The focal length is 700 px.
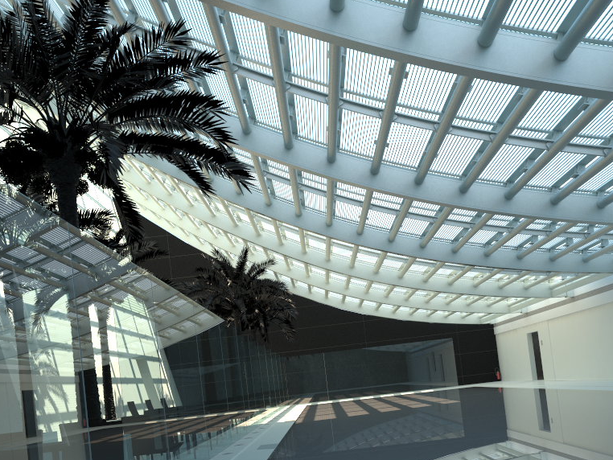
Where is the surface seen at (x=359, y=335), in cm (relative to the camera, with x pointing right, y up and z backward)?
(298, -593, -3916)

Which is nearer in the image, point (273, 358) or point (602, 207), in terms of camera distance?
point (602, 207)

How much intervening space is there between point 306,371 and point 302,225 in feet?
58.8

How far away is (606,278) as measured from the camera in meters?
23.7

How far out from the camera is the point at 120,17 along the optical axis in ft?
40.6

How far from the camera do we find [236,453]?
37.8ft

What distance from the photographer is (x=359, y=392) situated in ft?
122

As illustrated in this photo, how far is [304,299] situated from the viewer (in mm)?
39680

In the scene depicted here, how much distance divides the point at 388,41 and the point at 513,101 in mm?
3124

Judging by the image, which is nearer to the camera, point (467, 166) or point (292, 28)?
point (292, 28)

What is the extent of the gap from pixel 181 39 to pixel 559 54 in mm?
4622

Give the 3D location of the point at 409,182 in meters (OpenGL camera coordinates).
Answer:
(2.17, 0.98, -15.26)

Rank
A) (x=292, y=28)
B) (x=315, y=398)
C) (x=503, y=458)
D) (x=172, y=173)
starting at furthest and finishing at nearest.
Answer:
1. (x=315, y=398)
2. (x=172, y=173)
3. (x=292, y=28)
4. (x=503, y=458)

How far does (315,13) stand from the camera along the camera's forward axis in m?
9.46

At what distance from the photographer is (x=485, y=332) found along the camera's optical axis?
3904 cm

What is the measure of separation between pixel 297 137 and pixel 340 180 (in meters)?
1.33

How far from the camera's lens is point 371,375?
37.4 meters

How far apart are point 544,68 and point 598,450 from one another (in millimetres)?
4726

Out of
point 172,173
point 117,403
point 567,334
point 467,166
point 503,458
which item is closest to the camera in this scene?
point 117,403

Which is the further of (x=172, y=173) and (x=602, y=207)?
(x=172, y=173)

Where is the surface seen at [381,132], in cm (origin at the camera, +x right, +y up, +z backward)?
(133, 169, -1292)

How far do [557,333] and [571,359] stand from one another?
5.58 ft

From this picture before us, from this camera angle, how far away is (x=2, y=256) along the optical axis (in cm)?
464
